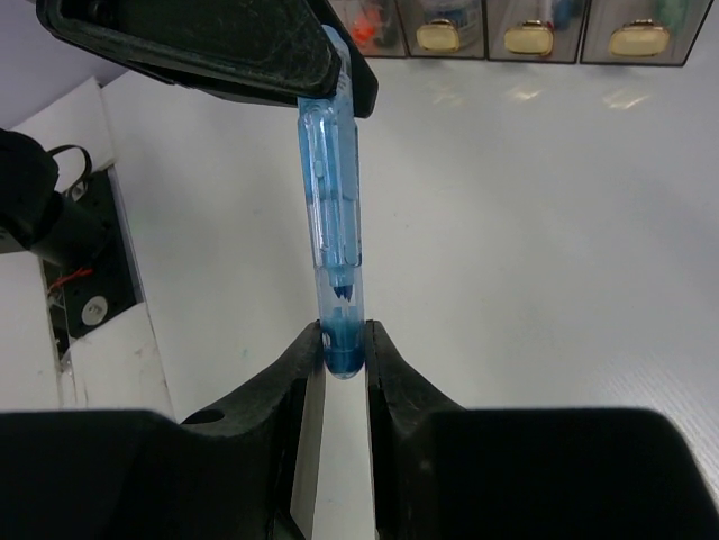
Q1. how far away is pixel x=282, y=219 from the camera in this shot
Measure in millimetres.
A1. I'd say 406 millimetres.

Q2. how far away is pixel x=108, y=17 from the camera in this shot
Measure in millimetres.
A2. I'd say 128 millimetres.

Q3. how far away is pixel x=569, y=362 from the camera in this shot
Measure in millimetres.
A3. I'd say 289 millimetres.

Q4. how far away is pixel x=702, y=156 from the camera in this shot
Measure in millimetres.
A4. I'd say 316 millimetres.

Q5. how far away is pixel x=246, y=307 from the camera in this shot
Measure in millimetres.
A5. I'd say 380 millimetres.

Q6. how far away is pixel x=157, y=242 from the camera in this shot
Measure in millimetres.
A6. I'd say 442 millimetres.

